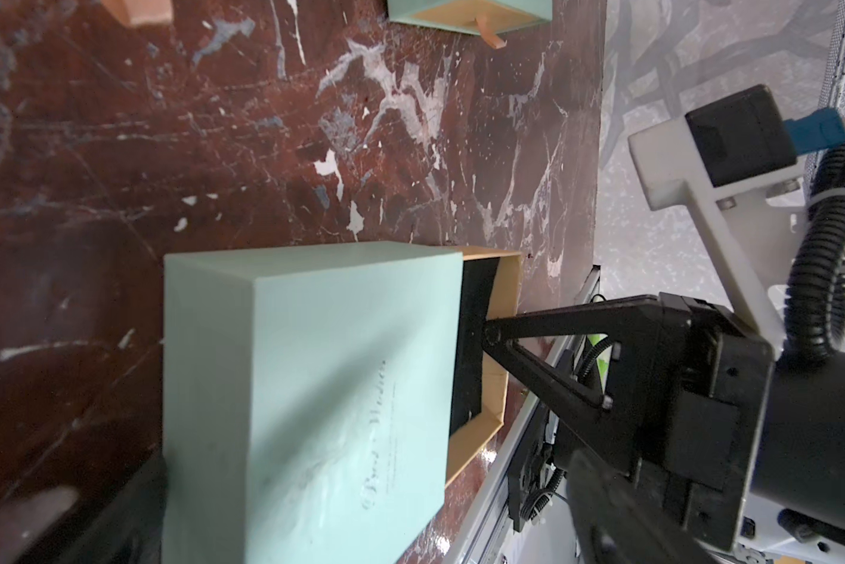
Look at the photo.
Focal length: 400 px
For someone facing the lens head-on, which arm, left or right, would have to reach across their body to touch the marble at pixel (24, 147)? Left.
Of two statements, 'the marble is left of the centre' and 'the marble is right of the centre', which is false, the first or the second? The second.
